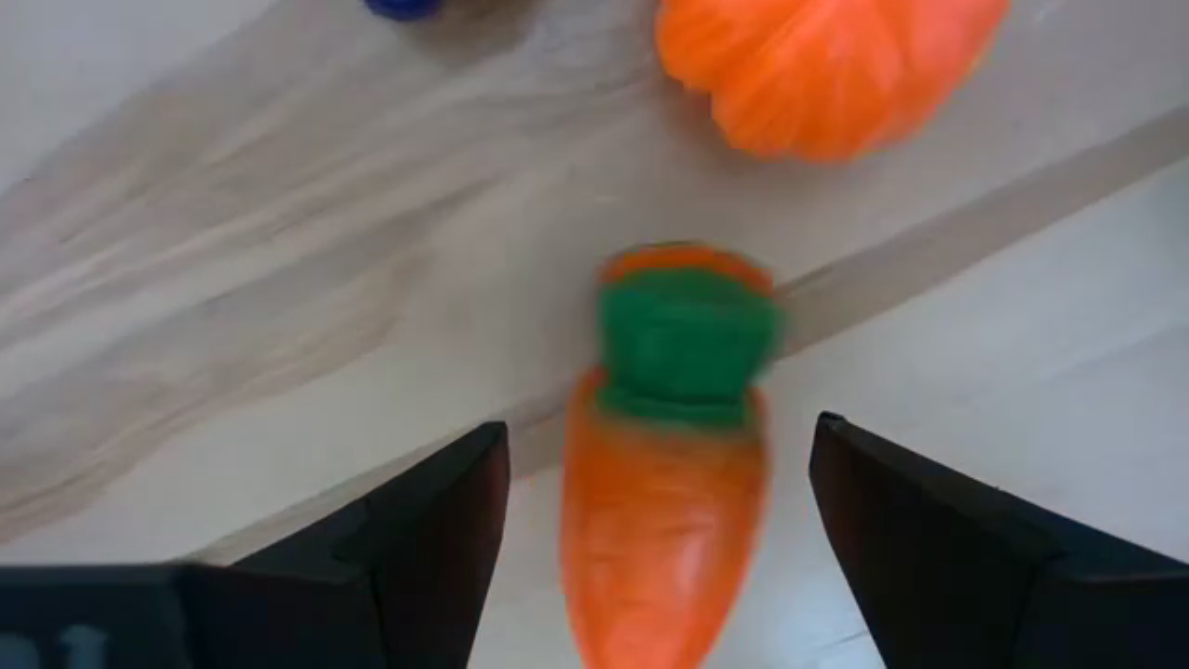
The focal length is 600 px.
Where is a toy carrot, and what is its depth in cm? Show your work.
Location: (666, 458)
Opposite edges: (566, 450), (768, 465)
Span in pixels = sqrt((768 - 566)**2 + (465 - 450)**2) = 203 px
Real span ~ 3.8 cm
Depth = focal length * real span / span in pixels = 600 * 3.8 / 203 = 11.2 cm
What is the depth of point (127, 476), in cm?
13.6
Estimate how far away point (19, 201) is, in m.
0.12
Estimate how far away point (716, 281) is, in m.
0.12
